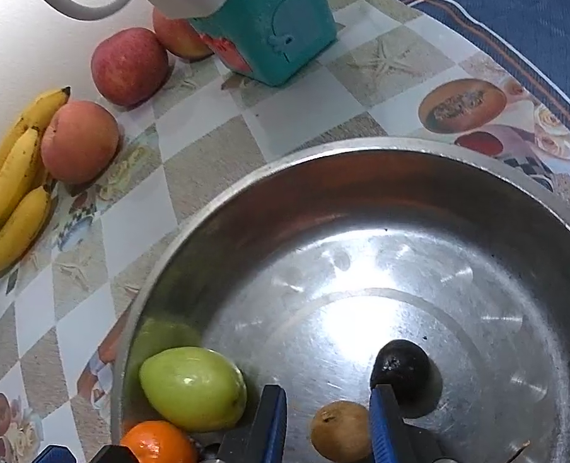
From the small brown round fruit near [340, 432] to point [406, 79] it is 8.0 inches.
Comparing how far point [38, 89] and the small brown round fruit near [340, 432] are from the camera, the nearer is the small brown round fruit near [340, 432].
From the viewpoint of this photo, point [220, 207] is 7.4 inches away.
